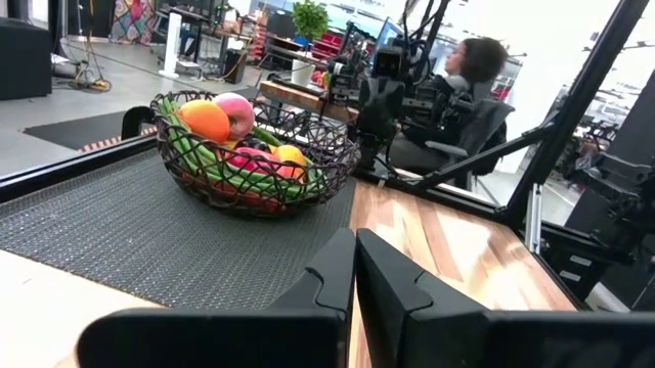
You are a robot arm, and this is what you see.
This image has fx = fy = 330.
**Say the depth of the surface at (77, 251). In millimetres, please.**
311 mm from the camera.

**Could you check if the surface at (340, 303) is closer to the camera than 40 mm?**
nope

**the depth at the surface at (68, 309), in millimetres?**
256 mm or so.

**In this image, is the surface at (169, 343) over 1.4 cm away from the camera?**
yep

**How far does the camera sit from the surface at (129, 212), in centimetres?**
Approximately 38.9 cm.

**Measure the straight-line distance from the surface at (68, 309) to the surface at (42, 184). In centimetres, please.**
That's roughly 20.5 cm.

